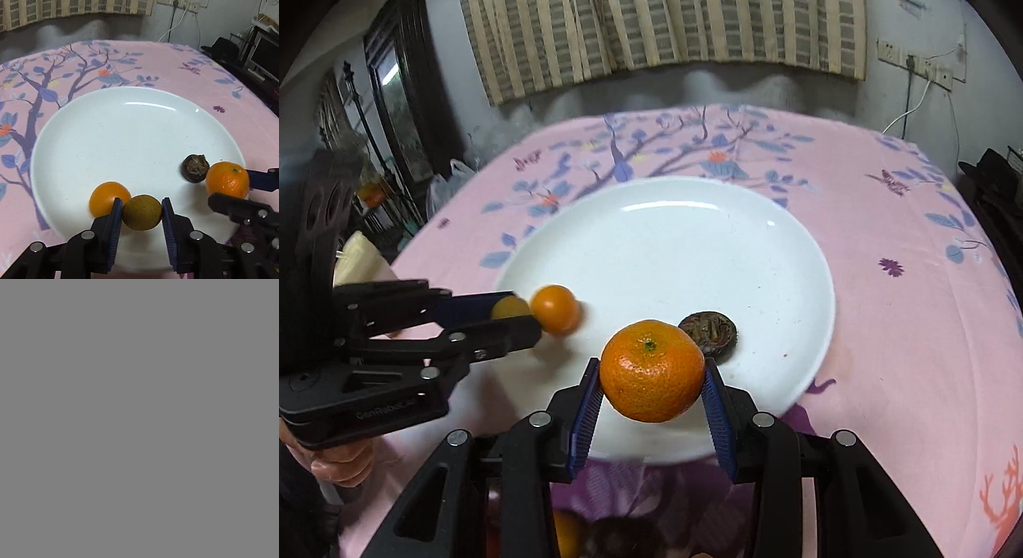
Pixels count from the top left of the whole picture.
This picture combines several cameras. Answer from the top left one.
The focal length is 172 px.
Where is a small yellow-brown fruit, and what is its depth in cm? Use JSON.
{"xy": [141, 212], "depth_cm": 10.9}
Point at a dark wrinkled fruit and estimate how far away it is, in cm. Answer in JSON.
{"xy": [195, 168], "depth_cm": 19.0}
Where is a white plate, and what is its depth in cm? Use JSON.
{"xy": [116, 134], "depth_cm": 22.8}
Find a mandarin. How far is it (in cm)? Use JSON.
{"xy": [227, 179], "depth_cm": 12.8}
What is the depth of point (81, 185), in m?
0.177
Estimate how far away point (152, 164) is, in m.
0.209
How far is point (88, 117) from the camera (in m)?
0.228
